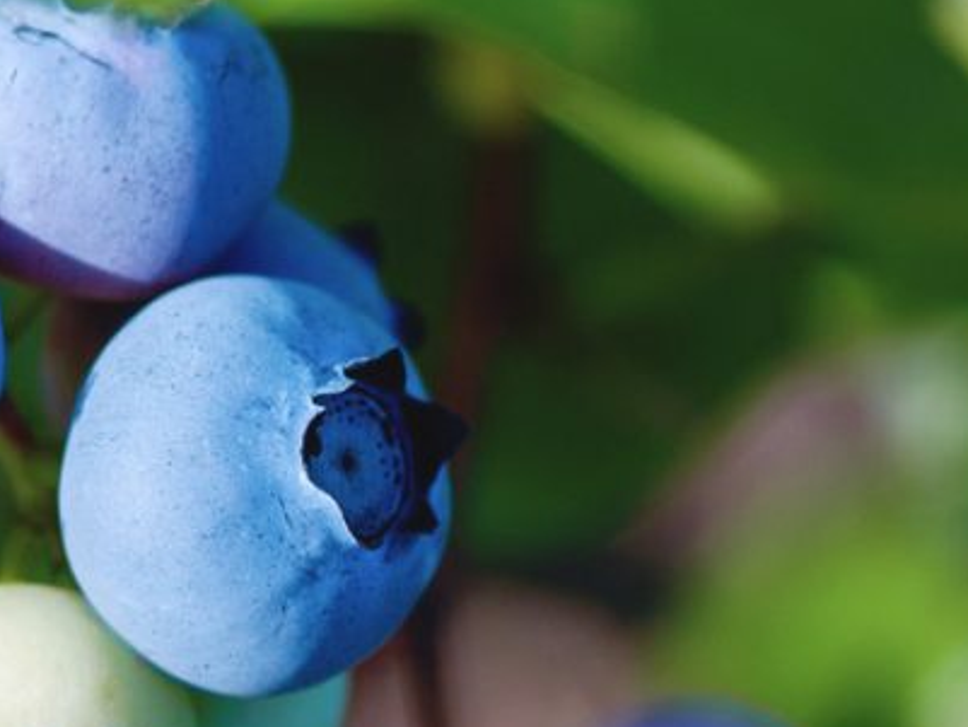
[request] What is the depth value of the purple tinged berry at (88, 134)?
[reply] 12.1 centimeters
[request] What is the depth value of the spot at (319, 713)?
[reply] 13.3 centimeters
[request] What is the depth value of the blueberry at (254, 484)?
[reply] 11.8 centimeters
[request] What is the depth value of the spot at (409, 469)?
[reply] 12.1 centimeters
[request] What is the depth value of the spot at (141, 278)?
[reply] 12.4 centimeters
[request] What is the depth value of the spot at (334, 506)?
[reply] 11.8 centimeters
